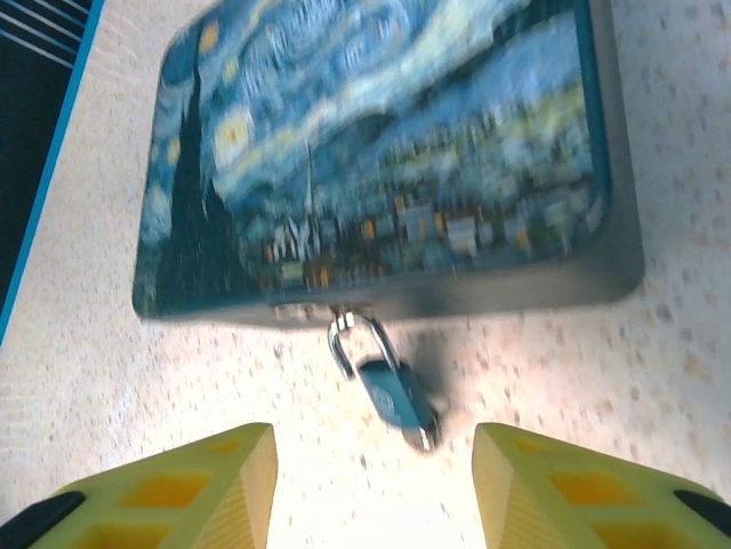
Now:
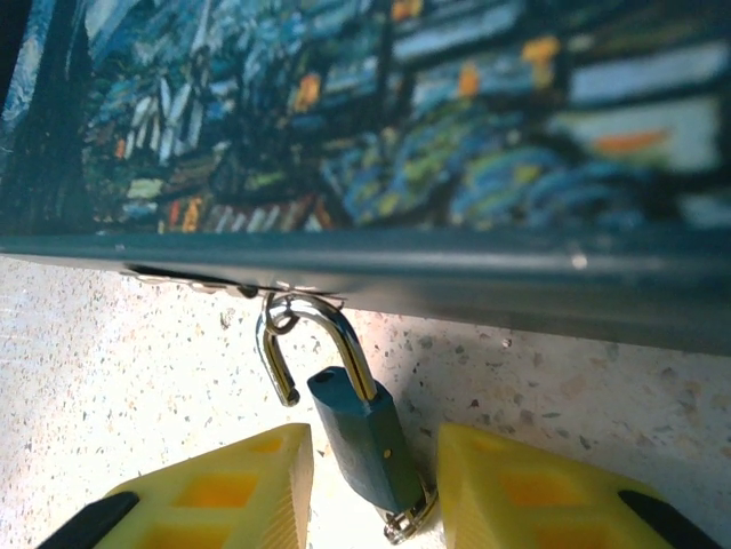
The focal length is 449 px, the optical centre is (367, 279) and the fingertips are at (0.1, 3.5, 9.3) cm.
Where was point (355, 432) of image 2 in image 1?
[390, 387]
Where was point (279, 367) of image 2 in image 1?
[342, 357]
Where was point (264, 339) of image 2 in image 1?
[333, 340]
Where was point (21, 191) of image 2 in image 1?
[183, 280]
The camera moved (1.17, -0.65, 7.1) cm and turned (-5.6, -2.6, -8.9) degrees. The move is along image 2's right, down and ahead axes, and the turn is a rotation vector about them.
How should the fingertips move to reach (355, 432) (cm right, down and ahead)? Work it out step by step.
Same point in image 1: (390, 387)
Lens distortion: small
Corrected for the turn = (390, 387) rotated by (5.6, 2.6, 8.9) degrees = (396, 346)
Disparity in y = 346 − 432 = -86 px
Pixels from centre = 346 − 279 = 67 px
Depth = (focal length × move down − pixels from centre × move ahead) / disparity = (449 × (-0.65) − 67 × 7.1) / (-86) = (-291.85 − 475.7) / (-86) = -767.55 / (-86) = 8.9 cm
Right of the camera = (x − centre x) × depth / focal length = (355 − 367) × 8.9 / 449 = -0.2 cm
Down from the camera = (y − centre y) × depth / focal length = (432 − 279) × 8.9 / 449 = 3.0 cm
From the fingertips = (right, down, depth) − fingertips = (-0.2, 3.0, 8.9) − (0.1, 3.5, 9.3) = (-0.3, -0.5, -0.4) cm
Would closing now pinch that exact spot? yes
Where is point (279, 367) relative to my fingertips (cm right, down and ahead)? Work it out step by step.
Same point in image 1: (342, 357)
Lens distortion: small
Corrected for the turn = (342, 357) rotated by (5.6, 2.6, 8.9) degrees = (354, 309)
Disparity in x = 354 − 279 = 75 px
Pixels from centre = 354 − 367 = -13 px
Depth = (focal length × move right − pixels from centre × move ahead) / disparity = (449 × 1.17 − (-13) × 7.1) / 75 = (525.33 − (-92.3)) / 75 = 617.63 / 75 = 8.2 cm
Right of the camera = (x − centre x) × depth / focal length = (279 − 367) × 8.2 / 449 = -1.6 cm
Down from the camera = (y − centre y) × depth / focal length = (367 − 279) × 8.2 / 449 = 1.6 cm
From the fingertips = (right, down, depth) − fingertips = (-1.6, 1.6, 8.2) − (0.1, 3.5, 9.3) = (-1.7, -1.9, -1.1) cm
Would closing now pinch that exact spot? no
